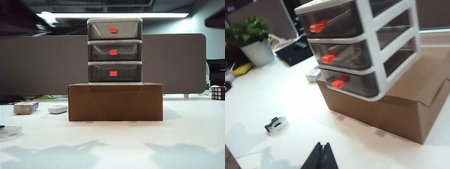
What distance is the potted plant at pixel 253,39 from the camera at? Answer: about 905 millimetres
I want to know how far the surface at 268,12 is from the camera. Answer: about 1268 millimetres
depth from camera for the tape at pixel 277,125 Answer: about 470 millimetres
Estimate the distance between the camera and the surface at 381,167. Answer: about 287 millimetres
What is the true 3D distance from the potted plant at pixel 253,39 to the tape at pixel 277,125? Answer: about 611 millimetres
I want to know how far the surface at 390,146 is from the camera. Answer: about 314 millimetres
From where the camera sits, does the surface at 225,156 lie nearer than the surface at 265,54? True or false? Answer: true
